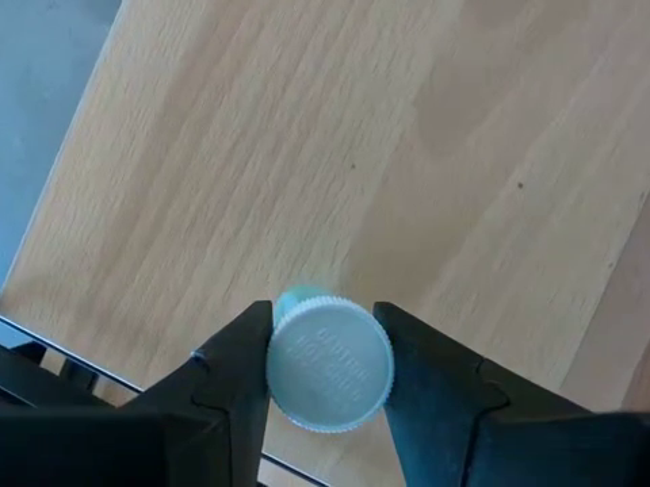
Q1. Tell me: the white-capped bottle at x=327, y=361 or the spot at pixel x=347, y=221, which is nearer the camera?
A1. The white-capped bottle at x=327, y=361 is the nearer one.

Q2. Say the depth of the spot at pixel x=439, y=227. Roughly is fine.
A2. 15 cm from the camera.

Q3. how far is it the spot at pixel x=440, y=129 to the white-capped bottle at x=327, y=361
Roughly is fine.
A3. I get 10 cm.

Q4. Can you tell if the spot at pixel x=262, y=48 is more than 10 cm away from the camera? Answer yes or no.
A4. Yes.

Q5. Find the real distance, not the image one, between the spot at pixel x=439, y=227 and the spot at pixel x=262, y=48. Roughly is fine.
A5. About 9 cm, straight-line.

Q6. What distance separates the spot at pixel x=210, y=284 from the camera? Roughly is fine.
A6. The camera is 15 cm from the spot at pixel x=210, y=284.

